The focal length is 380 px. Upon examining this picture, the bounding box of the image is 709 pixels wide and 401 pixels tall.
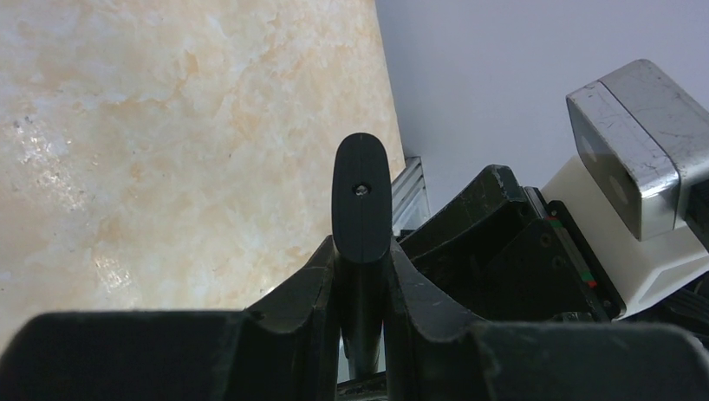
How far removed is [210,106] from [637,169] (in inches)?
13.66

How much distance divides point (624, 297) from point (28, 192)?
32.3cm

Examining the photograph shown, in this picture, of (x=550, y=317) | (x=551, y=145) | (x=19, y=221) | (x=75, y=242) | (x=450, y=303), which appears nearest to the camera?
(x=450, y=303)

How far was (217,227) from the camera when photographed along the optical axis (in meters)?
0.37

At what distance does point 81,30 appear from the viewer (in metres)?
0.26

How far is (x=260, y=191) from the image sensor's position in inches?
16.40

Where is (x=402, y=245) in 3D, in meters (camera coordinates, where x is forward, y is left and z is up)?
(0.180, -0.023, -0.022)

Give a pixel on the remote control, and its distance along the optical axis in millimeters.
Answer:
[361, 199], 93 millimeters

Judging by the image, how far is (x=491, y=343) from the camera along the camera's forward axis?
39 millimetres

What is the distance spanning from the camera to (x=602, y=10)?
566 millimetres

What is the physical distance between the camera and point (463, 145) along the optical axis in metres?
0.77

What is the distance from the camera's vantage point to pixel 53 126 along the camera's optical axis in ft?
0.82

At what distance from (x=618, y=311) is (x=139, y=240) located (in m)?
0.32

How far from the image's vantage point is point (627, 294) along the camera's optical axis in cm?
12.5

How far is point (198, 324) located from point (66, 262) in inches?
11.34

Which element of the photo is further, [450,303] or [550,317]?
[550,317]

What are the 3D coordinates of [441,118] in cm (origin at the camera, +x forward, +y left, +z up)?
(76.4, -17.8, 16.9)

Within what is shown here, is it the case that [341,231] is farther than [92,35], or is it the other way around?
[92,35]
